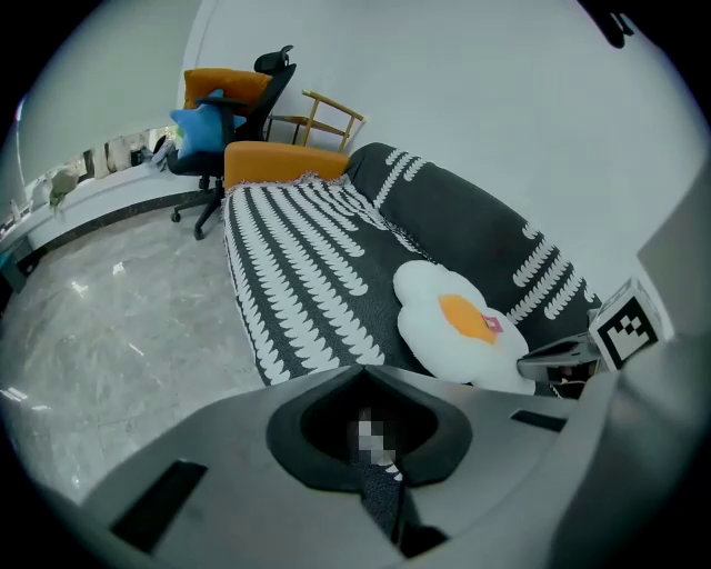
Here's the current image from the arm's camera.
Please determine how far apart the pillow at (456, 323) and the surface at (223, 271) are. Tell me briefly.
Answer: The pillow at (456, 323) and the surface at (223, 271) are 89.4 cm apart.
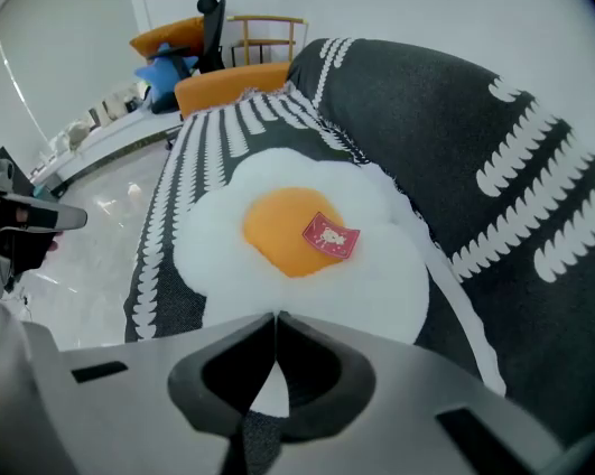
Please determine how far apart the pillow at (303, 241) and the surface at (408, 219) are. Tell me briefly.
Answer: The pillow at (303, 241) and the surface at (408, 219) are 23.2 cm apart.
